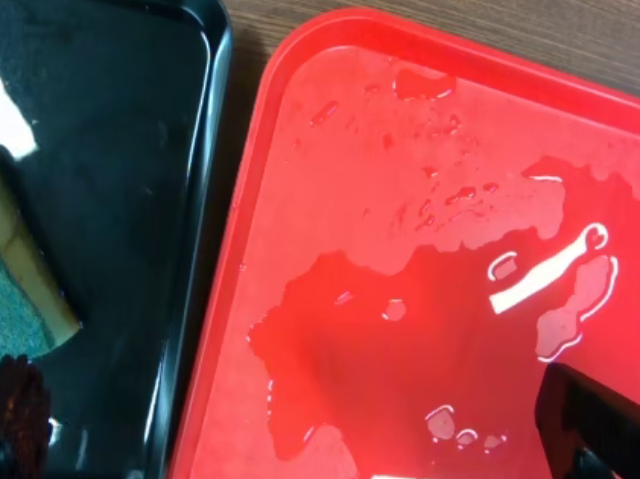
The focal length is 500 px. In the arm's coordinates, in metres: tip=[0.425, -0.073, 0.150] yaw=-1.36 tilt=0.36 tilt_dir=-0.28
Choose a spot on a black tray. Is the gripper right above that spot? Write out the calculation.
Black tray: pixel (110, 79)
Spot straight below the gripper: (236, 244)
Offset right in the image ≈ -0.057 m
Offset up in the image ≈ 0.077 m
Image right, in the arm's axes = (cos(yaw), sin(yaw)) = (cos(-1.36), sin(-1.36)) = (0.209, -0.978)
Image up, in the arm's axes = (-sin(yaw), cos(yaw)) = (0.978, 0.209)
Move = offset right · image right + offset up · image up = -0.057 · (0.209, -0.978) + 0.077 · (0.978, 0.209) = (0.063, 0.072) m
New position = tip + move = (0.425, -0.073) + (0.063, 0.072) = (0.488, -0.001) m
Length of the move = √(0.063² + 0.072²) = 0.096 m
Lined up (within 0.02 m)? 0.096 ≥ 0.02, so no
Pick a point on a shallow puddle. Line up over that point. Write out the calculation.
Shallow puddle: pixel (459, 321)
Spot straight below the gripper: (236, 244)
Offset right in the image ≈ 0.125 m
Offset up in the image ≈ -0.049 m
Image right, in the arm's axes = (cos(yaw), sin(yaw)) = (cos(-1.36), sin(-1.36)) = (0.209, -0.978)
Image up, in the arm's axes = (-sin(yaw), cos(yaw)) = (0.978, 0.209)
Move = offset right · image right + offset up · image up = 0.125 · (0.209, -0.978) + (-0.049) · (0.978, 0.209) = (-0.022, -0.132) m
New position = tip + move = (0.425, -0.073) + (-0.022, -0.132) = (0.403, -0.205) m
Length of the move = √((-0.022)² + (-0.132)²) = 0.134 m
Lined up already (within 0.02 m)? 0.134 ≥ 0.02, so no
